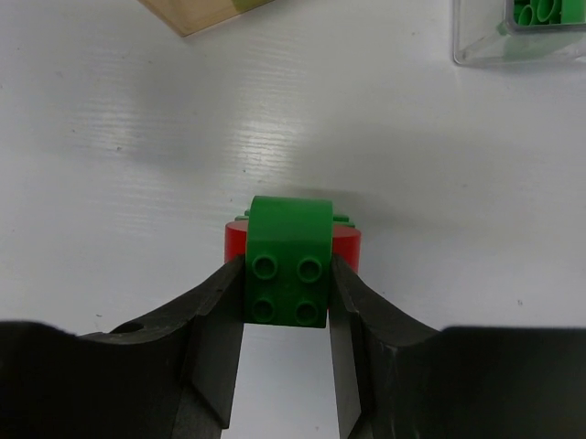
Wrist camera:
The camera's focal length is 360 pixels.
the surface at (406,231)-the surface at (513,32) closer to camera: the surface at (513,32)
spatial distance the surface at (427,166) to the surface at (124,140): 7.3 inches
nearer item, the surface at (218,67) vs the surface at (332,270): the surface at (332,270)
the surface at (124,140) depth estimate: 8.6 inches
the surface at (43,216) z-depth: 8.9 inches
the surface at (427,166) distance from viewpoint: 8.6 inches
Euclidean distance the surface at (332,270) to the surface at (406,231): 4.5 inches
